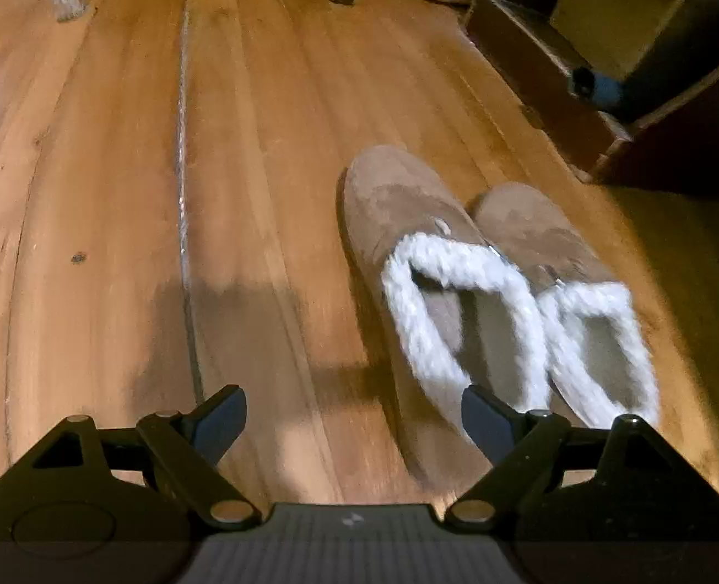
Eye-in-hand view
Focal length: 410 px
How much distance separates the camera from the open cardboard box seen at (617, 16)?
A. 0.384 meters B. 0.669 meters C. 1.165 meters D. 2.030 meters
Answer:
A.
Camera distance of the low step seen at (529, 66)?
A. 0.273 meters B. 0.467 meters
Answer:
B.
Work out how far the spot at pixel (52, 339) is from the camera's viewpoint.
A. 0.436 meters B. 0.218 meters C. 0.308 meters D. 0.154 meters
Answer:
B.
depth from camera for the spot at pixel (443, 72)
A. 0.235 meters B. 0.503 meters C. 0.110 meters
Answer:
B.
How far into the scene is the spot at pixel (602, 221), counting from the camera?
A. 0.432 meters B. 0.217 meters
Answer:
A.
